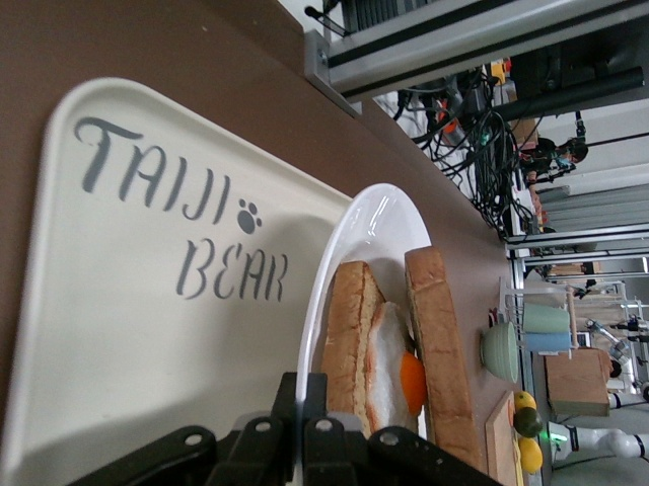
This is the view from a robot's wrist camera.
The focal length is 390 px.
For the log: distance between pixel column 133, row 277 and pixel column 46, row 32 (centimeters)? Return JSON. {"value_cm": 9.5}
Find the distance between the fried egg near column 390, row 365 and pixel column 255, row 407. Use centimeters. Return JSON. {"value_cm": 7.7}
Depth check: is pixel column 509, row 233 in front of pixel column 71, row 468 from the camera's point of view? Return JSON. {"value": false}
